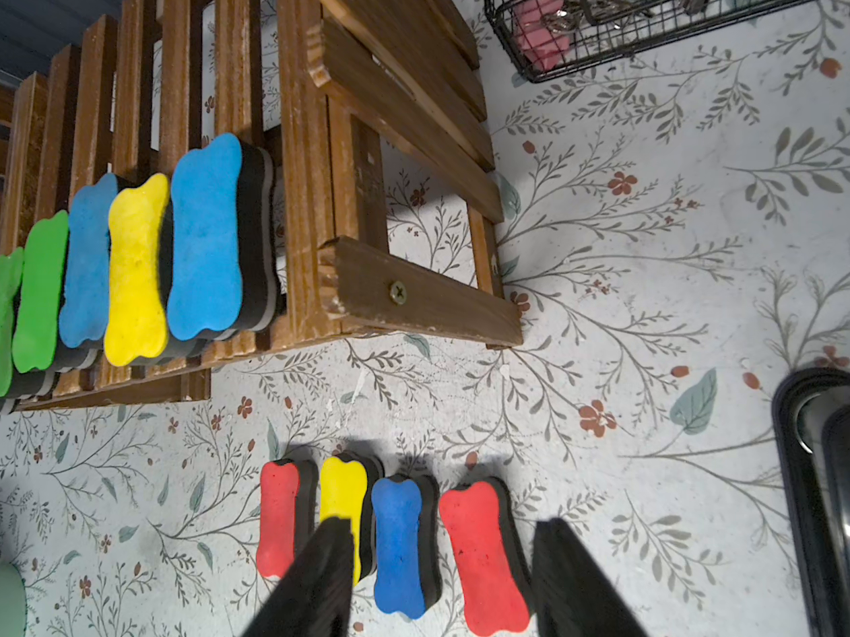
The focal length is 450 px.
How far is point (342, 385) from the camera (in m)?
0.343
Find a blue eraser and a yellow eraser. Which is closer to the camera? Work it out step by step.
Blue eraser: at (406, 592), depth ≈ 26.8 cm
Yellow eraser: at (137, 337), depth ≈ 17.8 cm
Comparison: 17.8 < 26.8
Answer: yellow eraser
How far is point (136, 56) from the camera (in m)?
0.254
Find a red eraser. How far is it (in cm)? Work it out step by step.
Position in the image: (473, 508)
Opposite edges: (457, 566), (520, 551)
Apparent size = √((520 - 457)² + (566 - 551)²) = 65 px
True size ≈ 3.7 cm
Depth = focal length × true size / apparent size = 450 × 3.7 / 65 = 25.6 cm
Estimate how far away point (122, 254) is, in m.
0.189
